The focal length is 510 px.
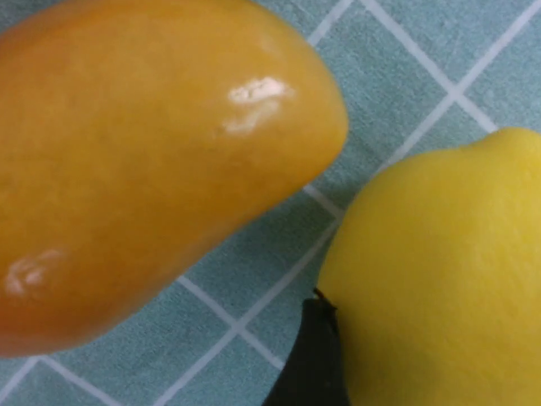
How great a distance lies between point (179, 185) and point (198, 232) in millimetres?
12

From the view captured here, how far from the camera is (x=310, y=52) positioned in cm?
10.7

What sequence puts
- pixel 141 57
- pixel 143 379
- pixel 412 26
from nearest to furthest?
pixel 141 57 → pixel 412 26 → pixel 143 379

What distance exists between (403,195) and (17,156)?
7.3 centimetres

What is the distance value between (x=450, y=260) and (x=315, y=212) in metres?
0.063

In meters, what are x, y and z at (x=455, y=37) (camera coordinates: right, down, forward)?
(0.051, -0.046, 0.142)

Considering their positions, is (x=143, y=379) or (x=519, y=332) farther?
(x=143, y=379)

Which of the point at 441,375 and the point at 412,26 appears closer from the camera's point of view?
the point at 441,375

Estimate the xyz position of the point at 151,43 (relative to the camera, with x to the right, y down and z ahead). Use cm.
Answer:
(-2.1, -2.8, 9.0)

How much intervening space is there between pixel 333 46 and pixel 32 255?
93 mm

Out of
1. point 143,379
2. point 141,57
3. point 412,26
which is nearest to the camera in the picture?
point 141,57

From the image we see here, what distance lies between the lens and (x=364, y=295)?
0.337ft

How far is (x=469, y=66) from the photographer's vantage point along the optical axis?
0.144 meters

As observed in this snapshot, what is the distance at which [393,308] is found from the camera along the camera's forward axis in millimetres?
98

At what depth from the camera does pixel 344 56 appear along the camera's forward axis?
0.463ft

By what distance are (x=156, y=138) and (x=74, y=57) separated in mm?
19

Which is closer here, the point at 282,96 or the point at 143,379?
the point at 282,96

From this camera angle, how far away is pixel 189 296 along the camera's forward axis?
0.158 metres

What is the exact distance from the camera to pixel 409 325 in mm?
95

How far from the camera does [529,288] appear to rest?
90 mm

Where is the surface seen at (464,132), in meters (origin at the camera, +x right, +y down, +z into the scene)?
(0.056, -0.020, 0.147)

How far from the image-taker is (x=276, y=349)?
16.3cm
